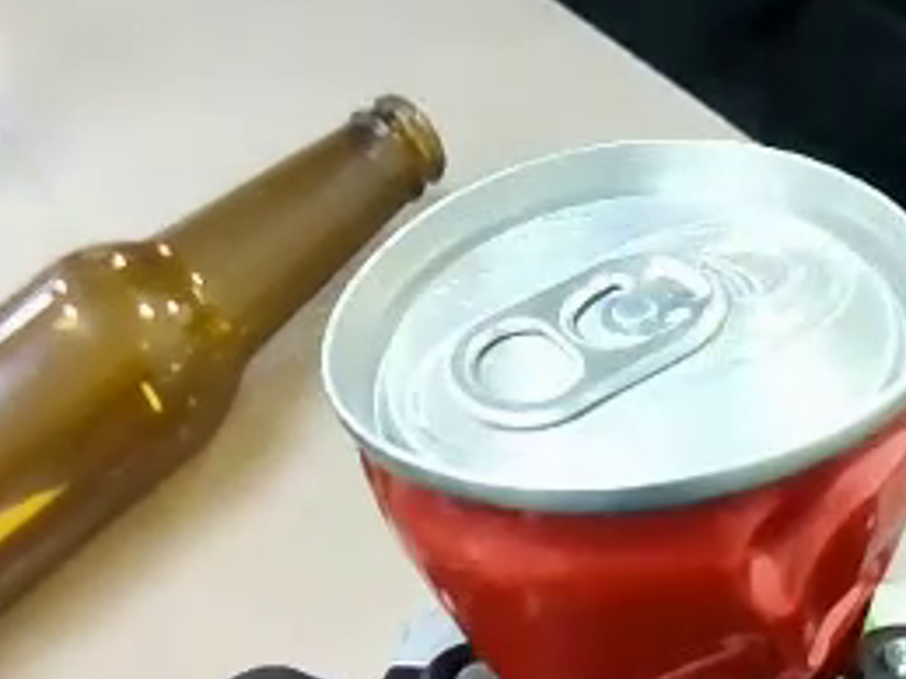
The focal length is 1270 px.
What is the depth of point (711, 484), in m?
0.094
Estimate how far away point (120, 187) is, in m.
0.370
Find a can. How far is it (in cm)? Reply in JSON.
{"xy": [627, 379], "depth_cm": 10.4}
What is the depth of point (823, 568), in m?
0.103
